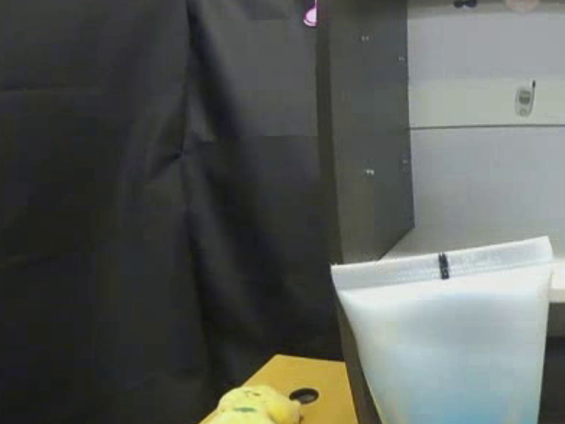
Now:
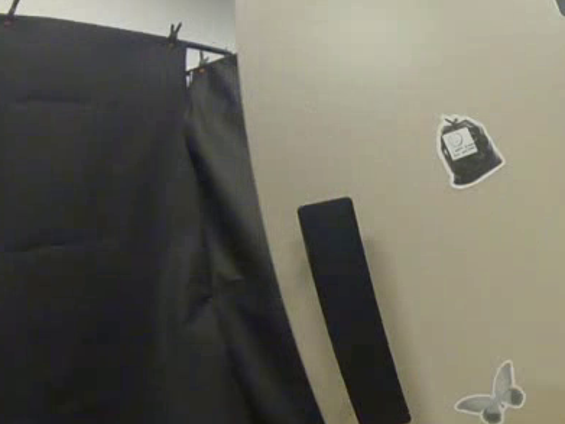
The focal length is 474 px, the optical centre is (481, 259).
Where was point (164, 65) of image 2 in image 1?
out of view
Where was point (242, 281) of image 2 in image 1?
[214, 143]
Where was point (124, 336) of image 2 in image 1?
[83, 188]
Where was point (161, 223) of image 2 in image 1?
[144, 77]
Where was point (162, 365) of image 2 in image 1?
[116, 222]
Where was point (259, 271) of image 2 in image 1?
[235, 134]
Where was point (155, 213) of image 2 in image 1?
[141, 66]
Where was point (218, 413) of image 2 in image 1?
[164, 280]
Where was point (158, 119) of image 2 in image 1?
out of view
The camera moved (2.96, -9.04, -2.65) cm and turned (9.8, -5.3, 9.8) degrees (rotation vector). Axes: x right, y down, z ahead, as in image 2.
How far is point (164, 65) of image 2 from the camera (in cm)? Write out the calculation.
Same point in image 1: out of view, so can't triangulate
Depth by eye ≈ 96.0 cm
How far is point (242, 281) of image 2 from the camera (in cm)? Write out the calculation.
Same point in image 1: (214, 143)
Lens distortion: too large to triangulate
Depth by eye ≈ 97.3 cm
